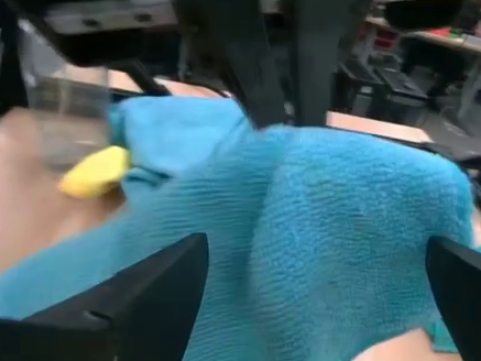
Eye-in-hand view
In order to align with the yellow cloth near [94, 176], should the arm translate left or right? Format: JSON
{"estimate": "left"}

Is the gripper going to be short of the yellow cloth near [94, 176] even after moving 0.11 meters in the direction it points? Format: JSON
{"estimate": true}

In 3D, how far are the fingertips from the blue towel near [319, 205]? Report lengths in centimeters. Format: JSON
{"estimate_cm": 1.2}

